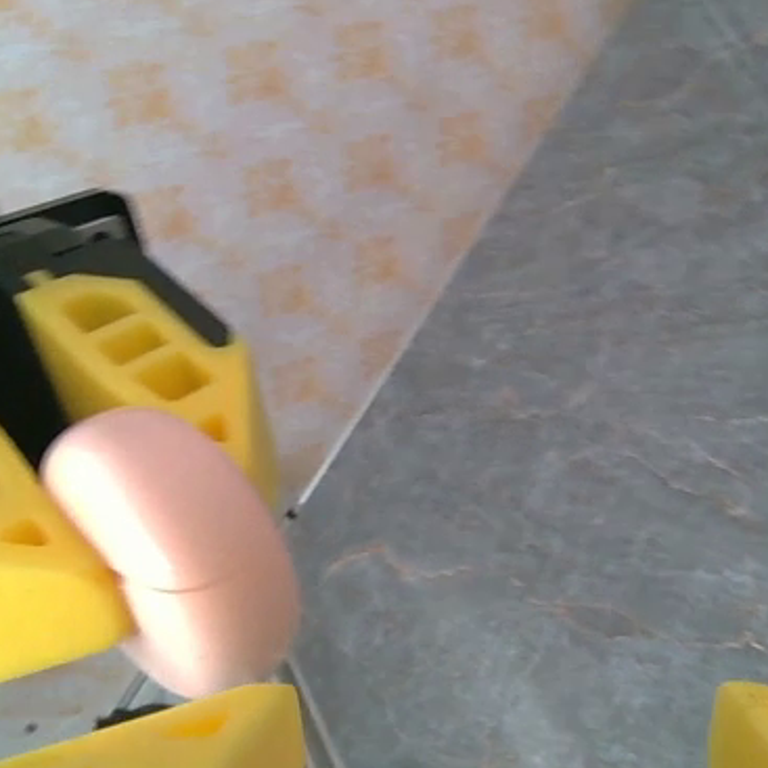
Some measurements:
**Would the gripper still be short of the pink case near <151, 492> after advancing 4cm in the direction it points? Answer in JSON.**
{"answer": false}

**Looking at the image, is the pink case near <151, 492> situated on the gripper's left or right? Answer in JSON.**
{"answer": "left"}

